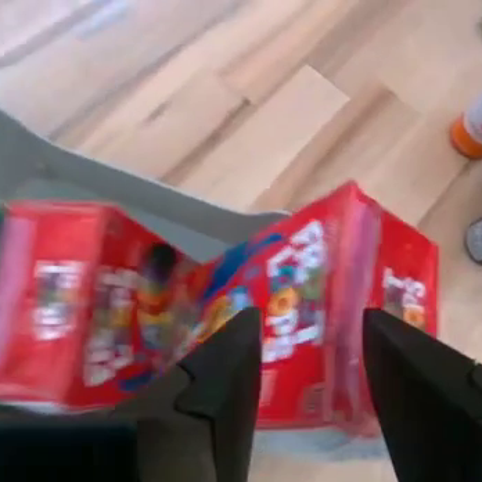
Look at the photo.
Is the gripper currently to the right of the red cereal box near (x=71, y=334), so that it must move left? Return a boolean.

True

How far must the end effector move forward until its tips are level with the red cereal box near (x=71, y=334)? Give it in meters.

0.034m.

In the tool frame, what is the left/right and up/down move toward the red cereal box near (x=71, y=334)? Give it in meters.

0.078m to the left; 0.021m down.

